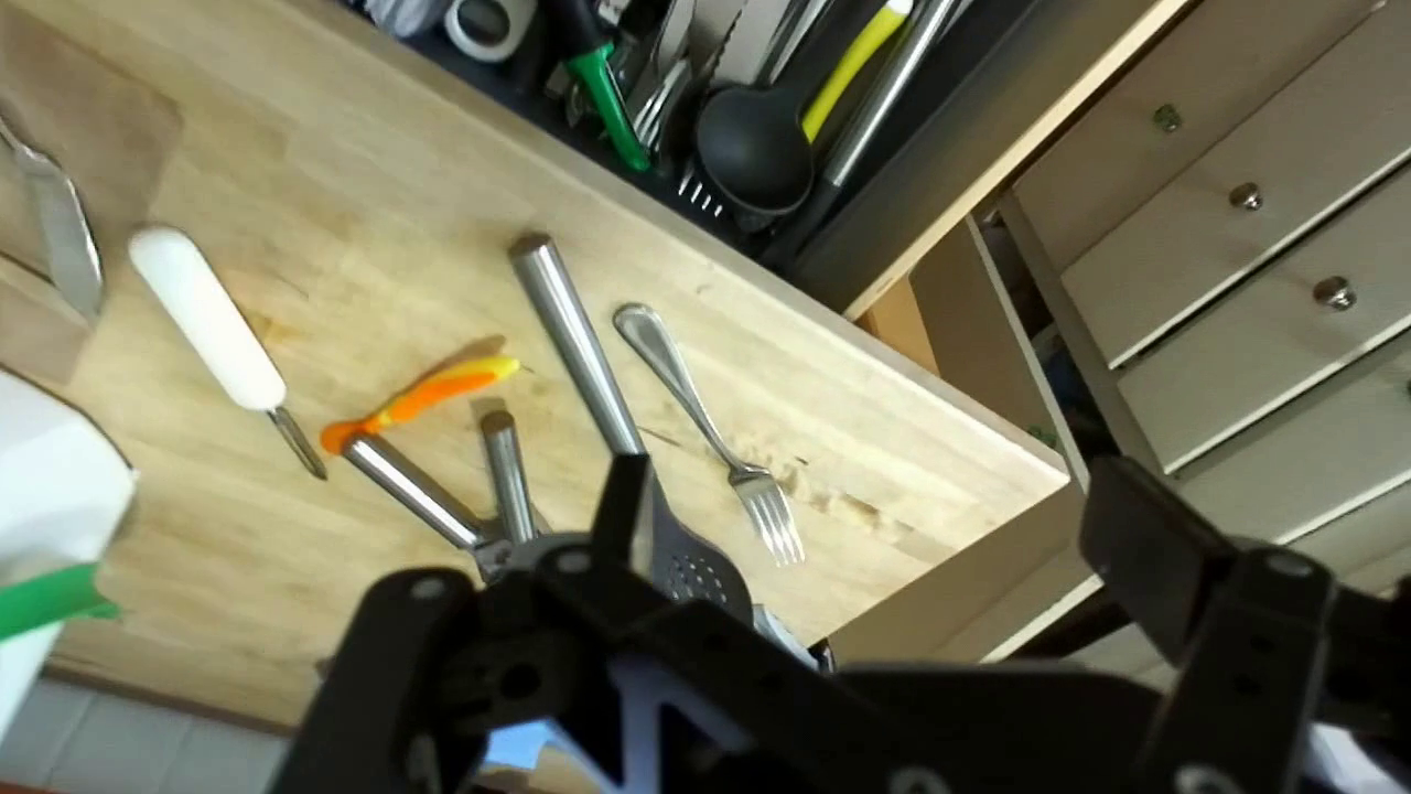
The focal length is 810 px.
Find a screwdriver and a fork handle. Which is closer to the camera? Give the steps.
Screwdriver: pixel (173, 268), depth ≈ 37.7 cm
Fork handle: pixel (639, 323), depth ≈ 42.0 cm
Depths: 37.7 < 42.0
Closer to the camera: screwdriver
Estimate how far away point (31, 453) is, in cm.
43.5
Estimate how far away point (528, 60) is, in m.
0.489
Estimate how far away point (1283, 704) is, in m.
0.082
